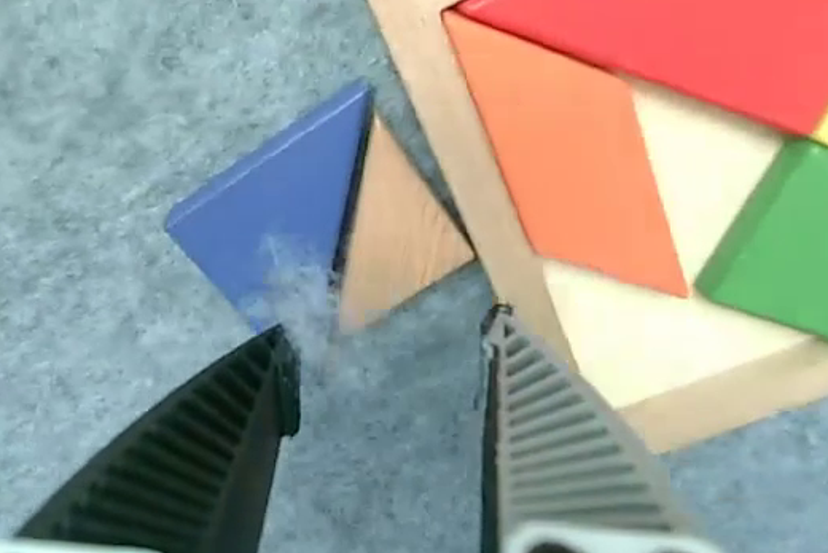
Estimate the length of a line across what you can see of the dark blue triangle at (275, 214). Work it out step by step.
True span: about 4.1 cm
Endpoints: (209, 276), (363, 135)
Span in the image = sqrt((363 - 209)^2 + (276 - 135)^2) = 209 px
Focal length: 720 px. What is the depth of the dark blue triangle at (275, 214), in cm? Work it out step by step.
Depth = focal length * true span / span in the image = 720 * 4.1 / 209 = 14.1 cm
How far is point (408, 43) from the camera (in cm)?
12.3
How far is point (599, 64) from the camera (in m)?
0.124
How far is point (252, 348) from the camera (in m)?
0.122
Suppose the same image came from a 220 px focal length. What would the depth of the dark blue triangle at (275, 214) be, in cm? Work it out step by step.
Depth = focal length * true span / span in the image = 220 * 4.1 / 209 = 4.3 cm
